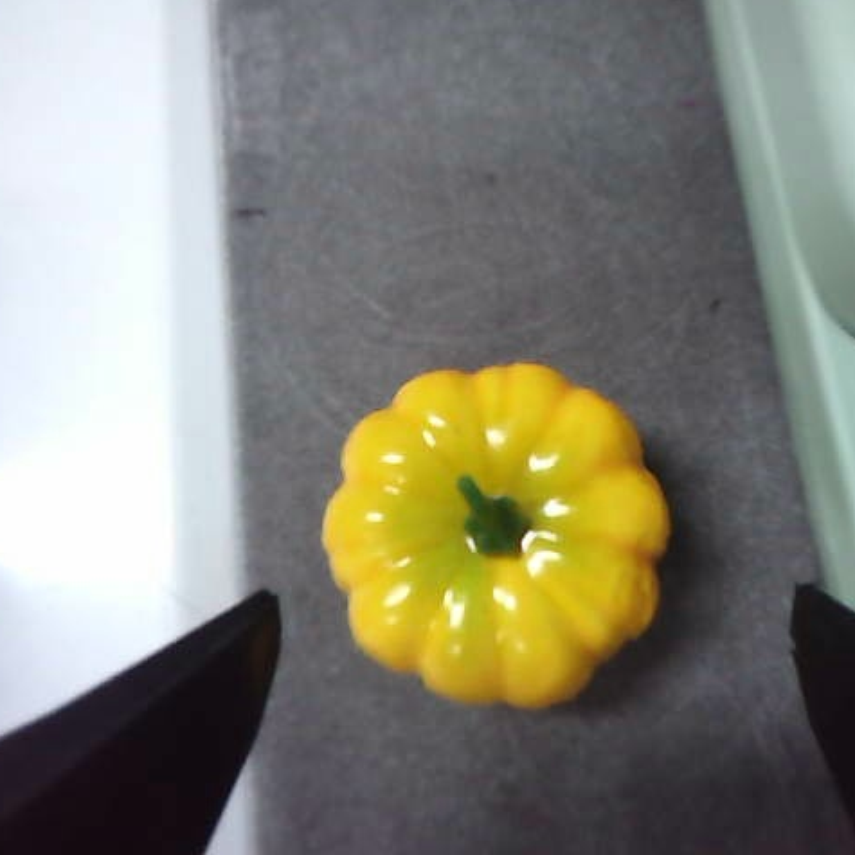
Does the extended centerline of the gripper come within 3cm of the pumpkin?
Yes
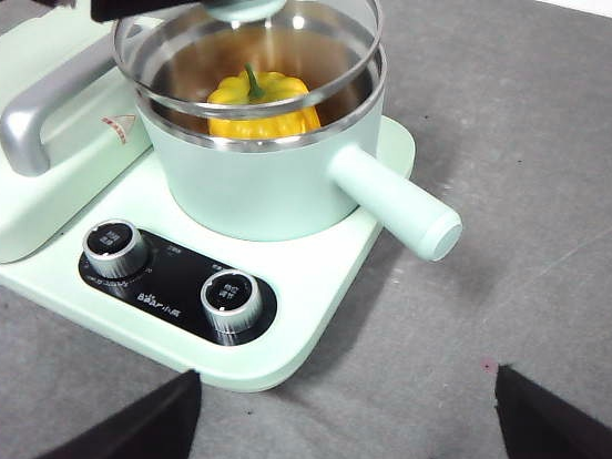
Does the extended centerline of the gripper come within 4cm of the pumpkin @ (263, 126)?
No
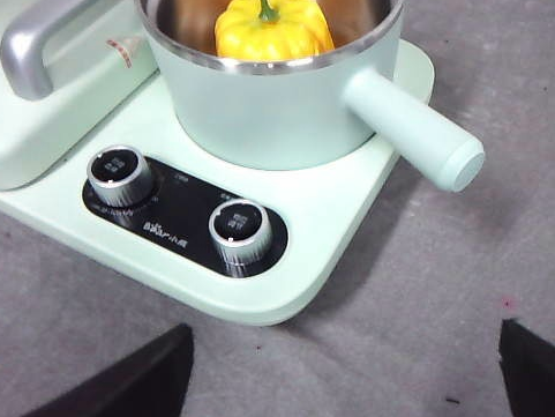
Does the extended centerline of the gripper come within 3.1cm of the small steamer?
No
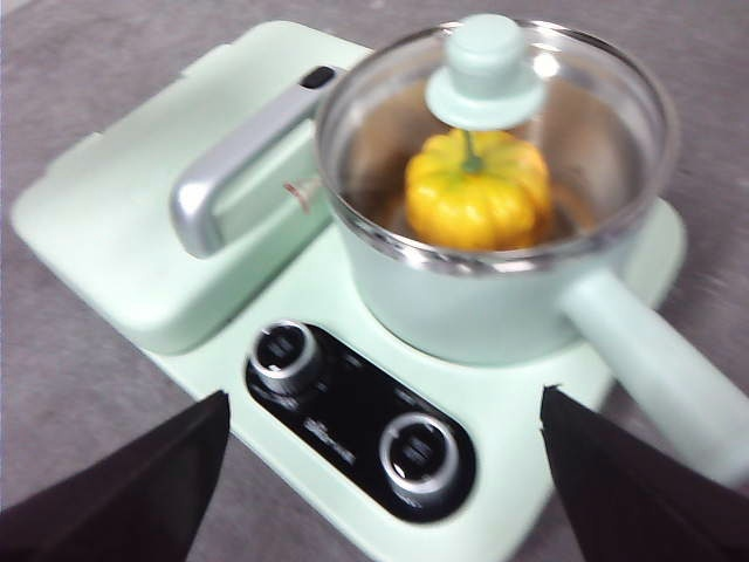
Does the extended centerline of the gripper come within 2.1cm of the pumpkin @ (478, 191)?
No
